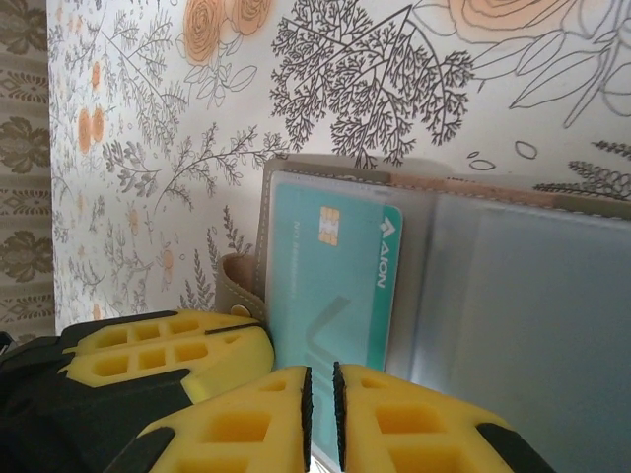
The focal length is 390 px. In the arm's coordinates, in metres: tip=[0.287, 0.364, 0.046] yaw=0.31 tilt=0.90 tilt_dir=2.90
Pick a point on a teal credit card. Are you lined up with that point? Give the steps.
Teal credit card: pixel (333, 241)
Going straight down, the gripper lands at: (377, 361)
Offset right in the picture: about -0.015 m
Offset up in the picture: about 0.033 m
Picture right, in the arm's axes = (cos(yaw), sin(yaw)) = (cos(0.31), sin(0.31)) = (0.952, 0.305)
Picture up, in the arm's axes = (-sin(yaw), cos(yaw)) = (-0.305, 0.952)
Move = offset right * picture right + offset up * picture up = -0.015 * (0.952, 0.305) + 0.033 * (-0.305, 0.952) = (-0.024, 0.027) m
New position = tip + move = (0.287, 0.364) + (-0.024, 0.027) = (0.263, 0.391) m
Distance to move = sqrt((-0.024)^2 + 0.027^2) = 0.036 m
Lined up (within 0.02 m)? 0.036 >= 0.02, so no
